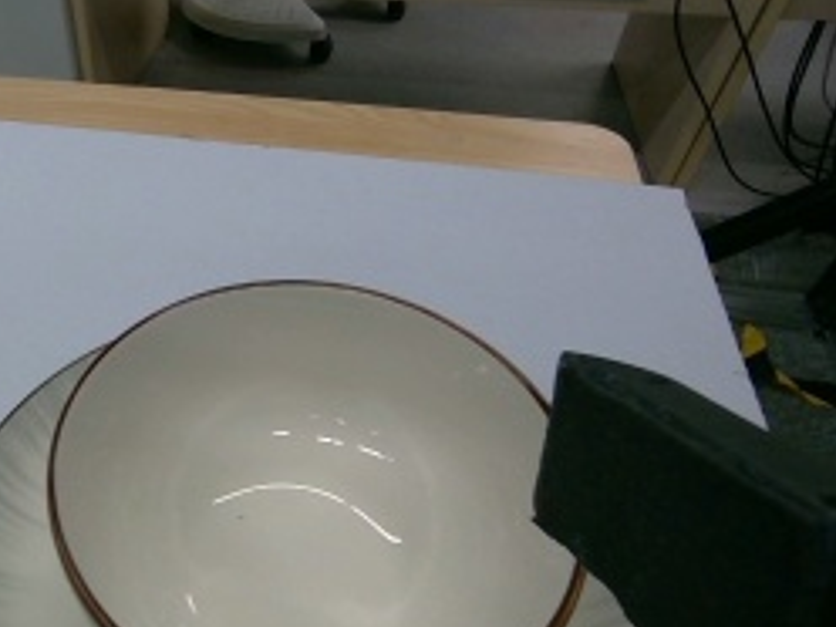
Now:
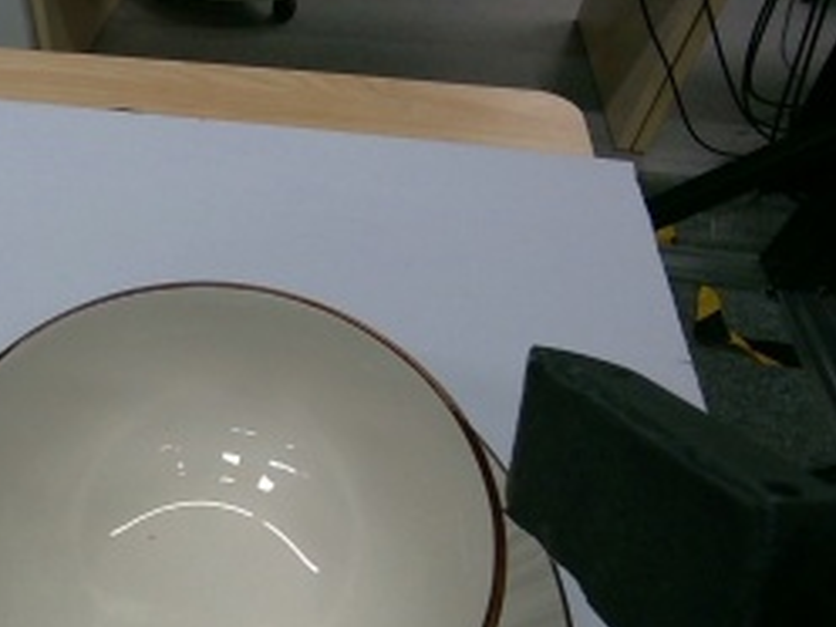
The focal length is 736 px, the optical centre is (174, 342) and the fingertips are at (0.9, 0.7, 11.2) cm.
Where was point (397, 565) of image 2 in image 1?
[480, 539]
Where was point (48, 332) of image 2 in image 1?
[155, 322]
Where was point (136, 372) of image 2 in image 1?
[233, 361]
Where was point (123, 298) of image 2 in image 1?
[224, 293]
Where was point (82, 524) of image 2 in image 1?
[177, 502]
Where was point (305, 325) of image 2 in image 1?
[393, 319]
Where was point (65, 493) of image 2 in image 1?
[165, 471]
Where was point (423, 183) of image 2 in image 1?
[480, 207]
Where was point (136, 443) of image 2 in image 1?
[226, 430]
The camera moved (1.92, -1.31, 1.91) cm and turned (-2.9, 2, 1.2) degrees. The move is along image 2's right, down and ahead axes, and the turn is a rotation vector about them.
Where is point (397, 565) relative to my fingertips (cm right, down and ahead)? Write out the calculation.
In image 1: (480, 539)
Lens distortion: small
Corrected for the turn = (480, 539) rotated by (2.9, -2, -1.2) degrees = (450, 491)
Disparity in y = 491 − 565 = -74 px
Pixels from centre = 491 − 342 = 149 px
Depth = (focal length × move down − pixels from centre × move ahead) / disparity = (736 × (-1.31) − 149 × 1.91) / (-74) = (-964.16 − 284.59) / (-74) = -1248.75 / (-74) = 16.9 cm
Right of the camera = (x − centre x) × depth / focal length = (397 − 174) × 16.9 / 736 = 5.1 cm
Down from the camera = (y − centre y) × depth / focal length = (565 − 342) × 16.9 / 736 = 5.1 cm
From the fingertips = (right, down, depth) − fingertips = (5.1, 5.1, 16.9) − (0.9, 0.7, 11.2) = (4.2, 4.4, 5.7) cm
Between the fingers? no
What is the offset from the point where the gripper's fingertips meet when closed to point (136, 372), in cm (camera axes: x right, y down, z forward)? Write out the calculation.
In image 1: (233, 361)
Lens distortion: small
Corrected for the turn = (233, 361) rotated by (2.9, -2, -1.2) degrees = (207, 323)
Disparity in x = 207 − 136 = 71 px
Pixels from centre = 207 − 174 = 33 px
Depth = (focal length × move right − pixels from centre × move ahead) / disparity = (736 × 1.92 − 33 × 1.91) / 71 = (1413.12 − 63.03) / 71 = 1350.09 / 71 = 19.0 cm
Right of the camera = (x − centre x) × depth / focal length = (136 − 174) × 19.0 / 736 = -1.0 cm
Down from the camera = (y − centre y) × depth / focal length = (372 − 342) × 19.0 / 736 = 0.8 cm
From the fingertips = (right, down, depth) − fingertips = (-1.0, 0.8, 19.0) − (0.9, 0.7, 11.2) = (-1.9, 0.1, 7.8) cm
Between the fingers? no
